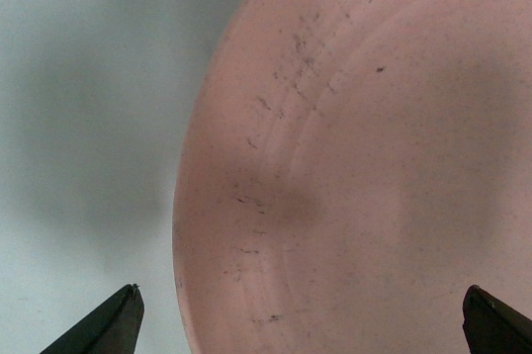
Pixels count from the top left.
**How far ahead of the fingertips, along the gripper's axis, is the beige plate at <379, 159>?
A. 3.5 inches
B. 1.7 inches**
B

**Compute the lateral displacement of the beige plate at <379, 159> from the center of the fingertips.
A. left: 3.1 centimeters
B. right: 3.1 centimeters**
B

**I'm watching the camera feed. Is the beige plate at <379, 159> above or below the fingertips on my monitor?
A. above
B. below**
A

